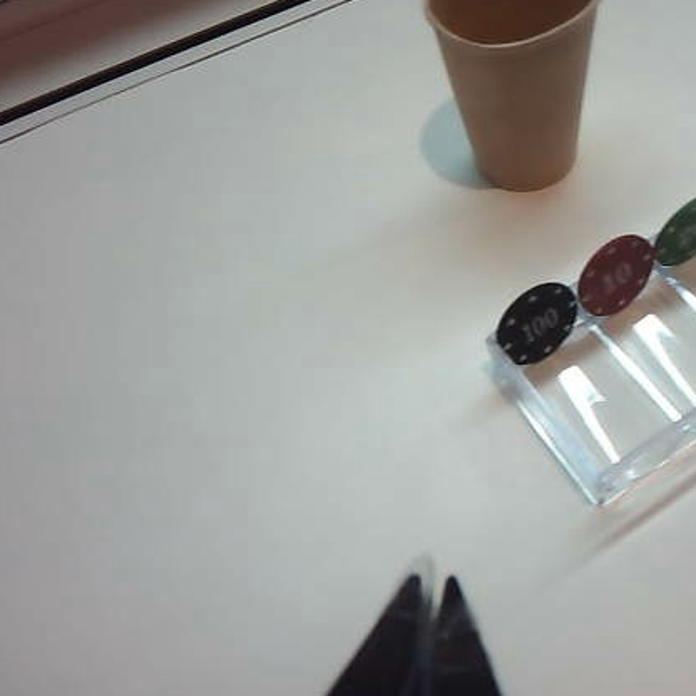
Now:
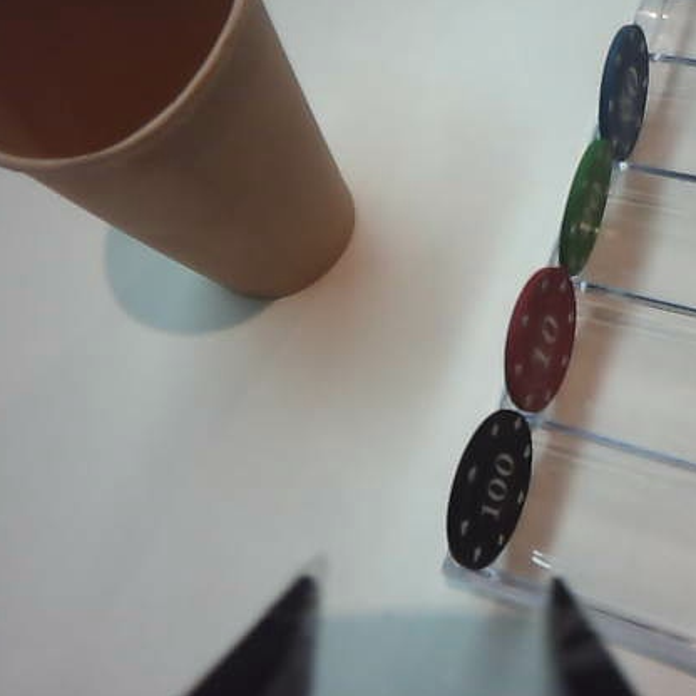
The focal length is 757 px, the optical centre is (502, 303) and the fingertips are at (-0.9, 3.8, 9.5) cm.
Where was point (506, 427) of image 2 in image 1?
[563, 298]
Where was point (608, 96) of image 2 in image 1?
out of view
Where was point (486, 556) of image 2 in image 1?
[512, 353]
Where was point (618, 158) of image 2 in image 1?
out of view
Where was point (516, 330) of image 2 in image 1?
[602, 253]
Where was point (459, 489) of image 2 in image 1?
[520, 301]
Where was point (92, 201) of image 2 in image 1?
[453, 66]
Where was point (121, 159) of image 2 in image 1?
[482, 52]
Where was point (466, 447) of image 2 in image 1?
[537, 285]
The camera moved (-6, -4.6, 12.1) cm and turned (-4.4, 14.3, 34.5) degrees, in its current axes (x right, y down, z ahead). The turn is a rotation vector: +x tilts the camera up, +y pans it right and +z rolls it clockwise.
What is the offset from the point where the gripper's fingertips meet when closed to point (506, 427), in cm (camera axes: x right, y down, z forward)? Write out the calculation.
Same point in image 1: (563, 298)
Lens distortion: small
Without the rotation = (563, 298) rotated by (4.4, -14.3, -34.5) degrees = (353, 264)
Shift in y = 264 - 427 = -163 px
Pixels from centre = 264 - 303 = -39 px
Depth = (focal length × move down - pixels from centre × move ahead) / shift = (757 × (-4.6) - (-39) × 12.1) / (-163) = (-3482.2 - (-471.9)) / (-163) = -3010.3 / (-163) = 18.5 cm
Right of the camera = (x - centre x) × depth / focal length = (506 - 502) × 18.5 / 757 = 0.1 cm
Down from the camera = (y - centre y) × depth / focal length = (427 - 303) × 18.5 / 757 = 3.0 cm
From the fingertips = (right, down, depth) - fingertips = (0.1, 3.0, 18.5) - (-0.9, 3.8, 9.5) = (1.0, -0.8, 9.0) cm
Between the fingers? no
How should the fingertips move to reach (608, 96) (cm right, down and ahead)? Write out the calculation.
Same point in image 1: out of view, so can't triangulate
Estimated depth ≈ 20.7 cm
Right of the camera = (x - centre x) × depth / focal length = (608 - 502) × 20.7 / 757 = 2.9 cm
Down from the camera = (y - centre y) × depth / focal length = (96 - 303) × 20.7 / 757 = -5.7 cm
From the fingertips = (right, down, depth) - fingertips = (2.9, -5.7, 20.7) - (-0.9, 3.8, 9.5) = (3.8, -9.5, 11.2) cm
Between the fingers? no
